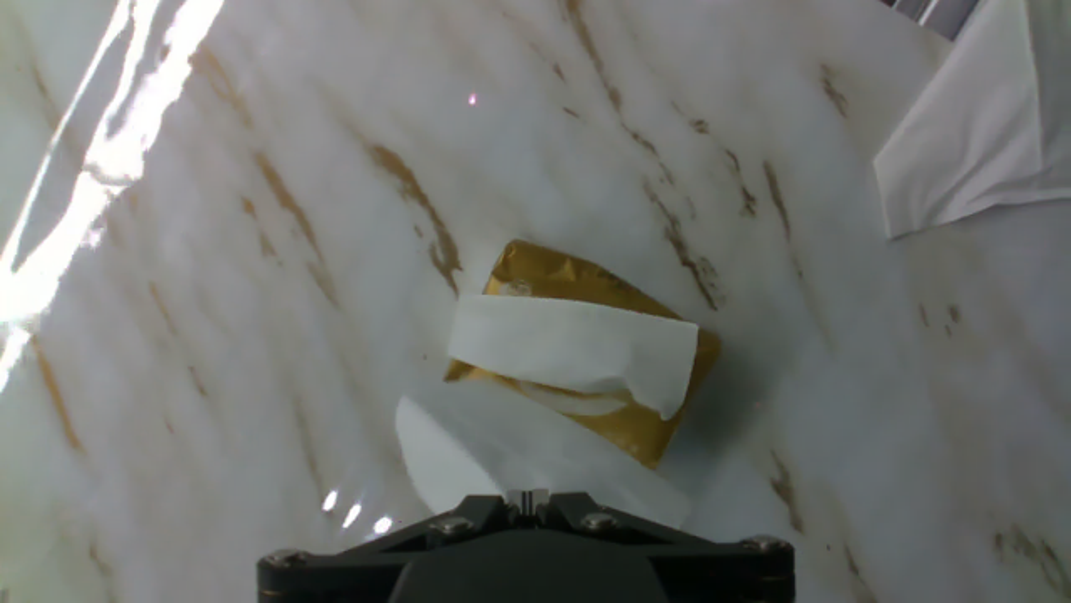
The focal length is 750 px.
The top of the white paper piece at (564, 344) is 6.3 cm above the table.
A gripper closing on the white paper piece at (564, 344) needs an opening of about 4.4 cm.
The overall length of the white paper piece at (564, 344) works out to 12.4 cm.
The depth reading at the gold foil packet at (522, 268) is 39.6 cm.
